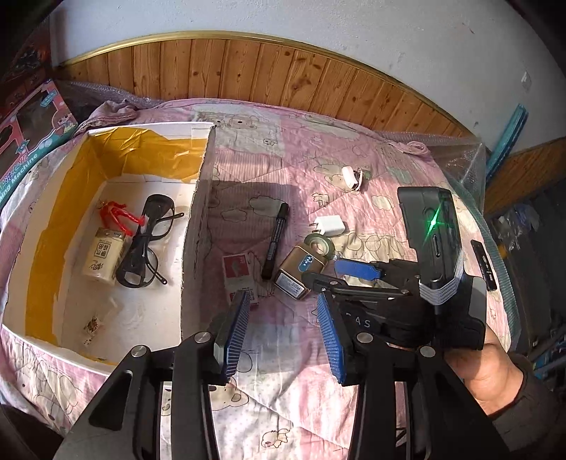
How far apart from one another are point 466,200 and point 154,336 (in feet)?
3.450

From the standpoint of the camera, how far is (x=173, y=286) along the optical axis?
25.2 centimetres

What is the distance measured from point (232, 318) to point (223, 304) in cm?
18.1

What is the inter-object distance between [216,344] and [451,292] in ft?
0.435

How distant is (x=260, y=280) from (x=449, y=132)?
3.019ft

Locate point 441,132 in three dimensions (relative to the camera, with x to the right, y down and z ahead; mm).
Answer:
(635, -430, 620)

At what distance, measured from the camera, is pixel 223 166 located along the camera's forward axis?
0.393 meters

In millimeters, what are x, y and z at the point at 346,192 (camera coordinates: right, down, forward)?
(133, -99, 436)

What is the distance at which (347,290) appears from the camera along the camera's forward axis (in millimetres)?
165

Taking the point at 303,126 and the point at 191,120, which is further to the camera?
the point at 303,126

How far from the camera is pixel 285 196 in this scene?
0.386m

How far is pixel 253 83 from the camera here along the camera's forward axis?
494 mm

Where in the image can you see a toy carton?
(32, 124)

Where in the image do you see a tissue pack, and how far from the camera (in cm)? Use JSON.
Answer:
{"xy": [104, 258], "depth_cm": 21.6}

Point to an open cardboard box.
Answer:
(198, 198)

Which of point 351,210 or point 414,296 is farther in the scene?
point 351,210

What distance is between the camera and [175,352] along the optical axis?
6.6 cm

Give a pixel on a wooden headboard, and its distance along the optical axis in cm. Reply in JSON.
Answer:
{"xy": [283, 78], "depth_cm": 48.7}

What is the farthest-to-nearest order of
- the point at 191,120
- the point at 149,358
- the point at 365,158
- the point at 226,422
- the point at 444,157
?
the point at 444,157 → the point at 365,158 → the point at 191,120 → the point at 226,422 → the point at 149,358

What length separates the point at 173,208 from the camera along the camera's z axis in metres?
0.298

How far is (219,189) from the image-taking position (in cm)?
35.9
